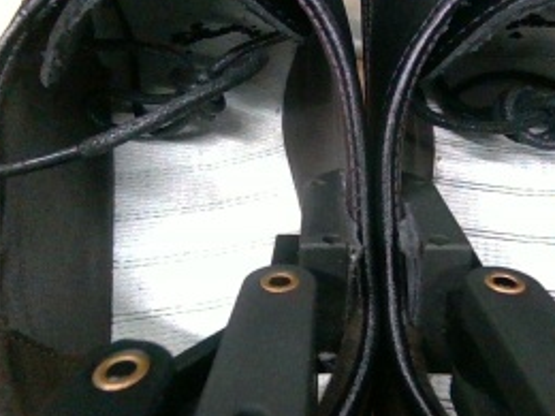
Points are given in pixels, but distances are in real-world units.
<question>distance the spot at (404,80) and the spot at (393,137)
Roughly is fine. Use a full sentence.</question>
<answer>The vector from the spot at (404,80) to the spot at (393,137) has a length of 12 mm.</answer>
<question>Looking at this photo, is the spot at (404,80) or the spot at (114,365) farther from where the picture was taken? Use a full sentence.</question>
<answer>Out of the spot at (404,80) and the spot at (114,365), the one further from the camera is the spot at (404,80).</answer>
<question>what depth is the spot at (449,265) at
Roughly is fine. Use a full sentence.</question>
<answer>The camera is separated from the spot at (449,265) by 78 mm.</answer>
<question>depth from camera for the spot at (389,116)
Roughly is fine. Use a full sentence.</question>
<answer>Looking through the camera, the spot at (389,116) is about 94 mm away.</answer>
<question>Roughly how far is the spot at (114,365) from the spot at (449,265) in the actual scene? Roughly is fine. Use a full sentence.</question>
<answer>The estimated distance from the spot at (449,265) to the spot at (114,365) is 54 mm.</answer>
